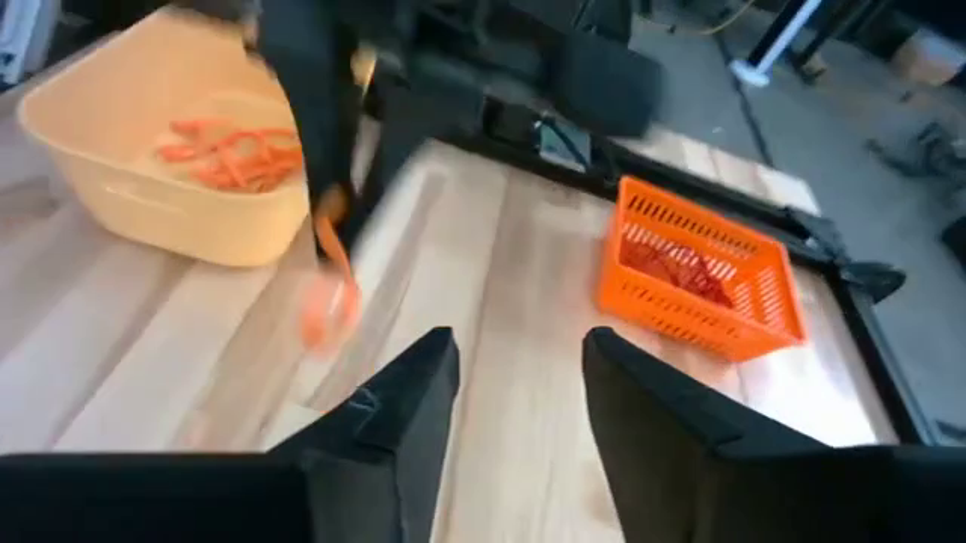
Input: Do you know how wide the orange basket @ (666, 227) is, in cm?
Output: roughly 15.4 centimeters
